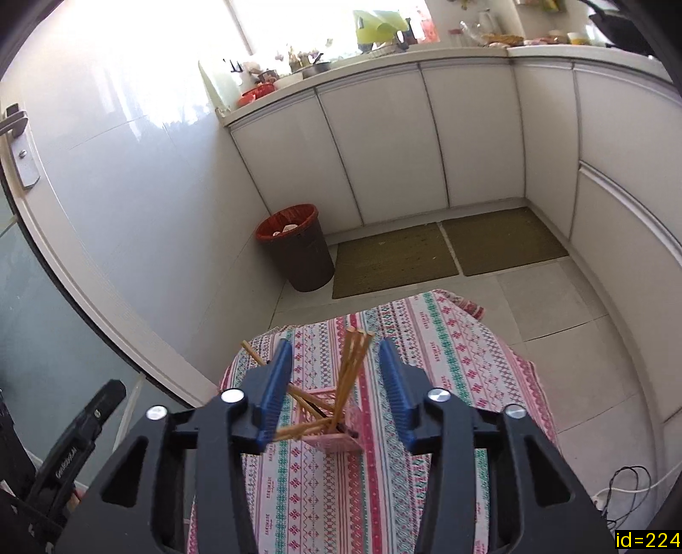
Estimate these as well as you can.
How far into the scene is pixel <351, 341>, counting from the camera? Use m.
~0.272 meters
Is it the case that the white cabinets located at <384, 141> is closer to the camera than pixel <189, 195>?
No
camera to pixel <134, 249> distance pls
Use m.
~0.480 meters
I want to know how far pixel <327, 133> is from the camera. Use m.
~0.910 meters
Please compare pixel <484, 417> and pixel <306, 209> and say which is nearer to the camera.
Pixel <484, 417>
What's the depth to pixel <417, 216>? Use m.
~1.151 meters
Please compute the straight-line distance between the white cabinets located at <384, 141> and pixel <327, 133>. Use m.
~0.223 meters
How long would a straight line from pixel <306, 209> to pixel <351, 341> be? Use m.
~0.878 meters
